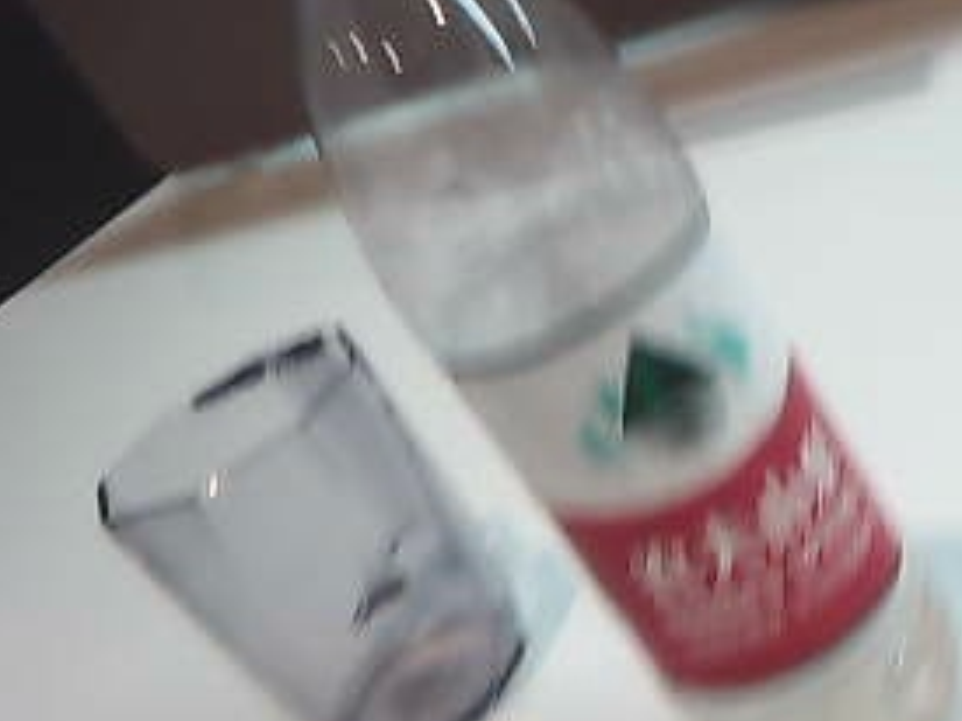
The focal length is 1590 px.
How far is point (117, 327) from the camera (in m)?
1.015
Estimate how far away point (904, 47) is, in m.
0.718
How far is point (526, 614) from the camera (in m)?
0.470
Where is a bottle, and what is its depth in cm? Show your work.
Position in the image: (519, 190)
Edges: (452, 372), (707, 219)
Span in pixels = sqrt((707 - 452)**2 + (372 - 219)**2) = 297 px
Real span ~ 5.5 cm
Distance from the camera = focal length * real span / span in pixels = 1590 * 5.5 / 297 = 29.4 cm
